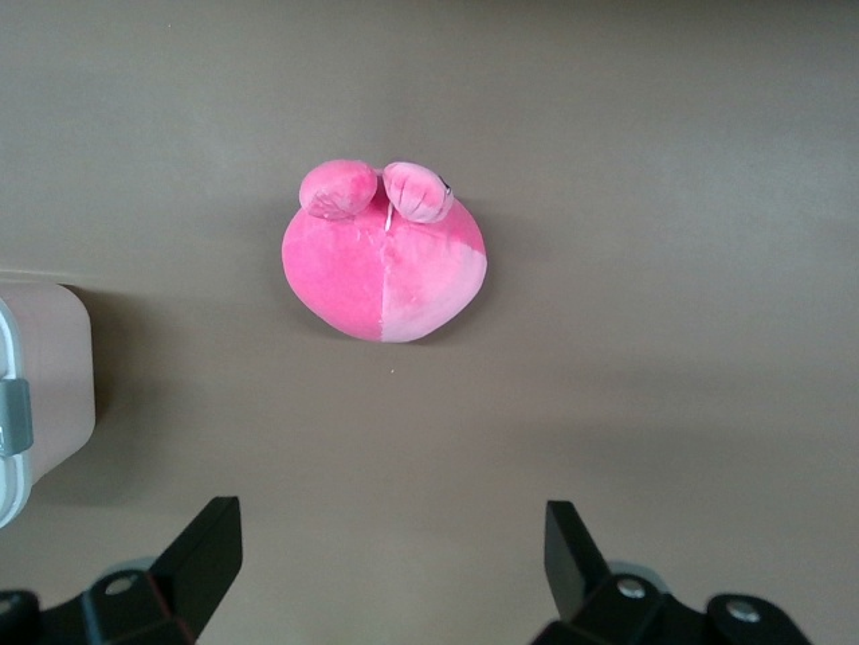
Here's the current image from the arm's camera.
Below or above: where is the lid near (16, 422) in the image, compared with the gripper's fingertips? Above.
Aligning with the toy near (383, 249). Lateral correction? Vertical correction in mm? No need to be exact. Left by 26 mm, then up by 90 mm.
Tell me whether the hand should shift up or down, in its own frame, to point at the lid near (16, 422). Down.
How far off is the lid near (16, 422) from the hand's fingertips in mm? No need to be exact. 443 mm.
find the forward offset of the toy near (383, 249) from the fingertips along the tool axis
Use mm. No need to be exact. 260 mm.
